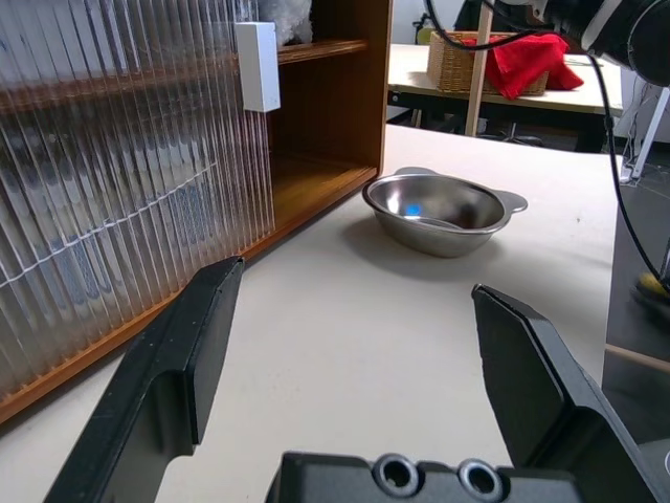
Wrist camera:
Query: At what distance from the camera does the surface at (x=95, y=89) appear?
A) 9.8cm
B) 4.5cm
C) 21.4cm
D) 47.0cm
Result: C
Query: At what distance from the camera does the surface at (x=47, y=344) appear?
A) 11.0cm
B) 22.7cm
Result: B
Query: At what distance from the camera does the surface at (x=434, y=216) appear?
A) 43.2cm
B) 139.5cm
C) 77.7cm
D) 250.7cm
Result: A
